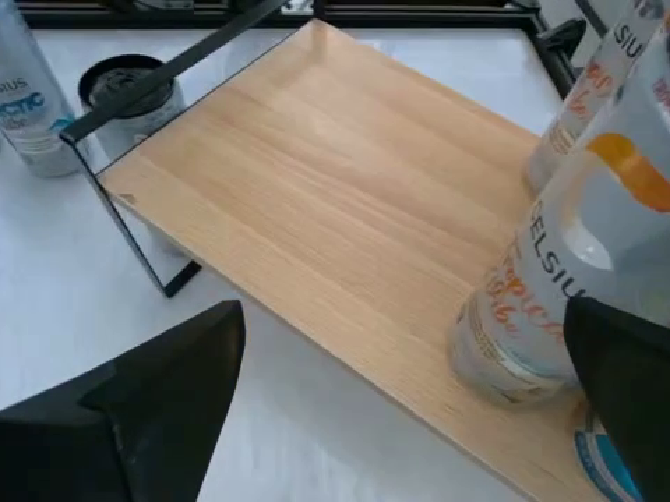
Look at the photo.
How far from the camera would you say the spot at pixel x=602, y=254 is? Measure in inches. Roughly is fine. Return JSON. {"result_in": 4}
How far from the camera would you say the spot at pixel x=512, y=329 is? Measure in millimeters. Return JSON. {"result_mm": 153}
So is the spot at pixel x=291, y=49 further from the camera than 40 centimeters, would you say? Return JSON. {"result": false}
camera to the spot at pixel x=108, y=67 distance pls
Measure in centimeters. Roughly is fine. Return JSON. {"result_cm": 28}
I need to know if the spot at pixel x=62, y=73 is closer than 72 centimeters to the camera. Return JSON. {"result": true}
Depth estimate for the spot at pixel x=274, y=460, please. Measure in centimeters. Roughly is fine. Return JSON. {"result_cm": 32}
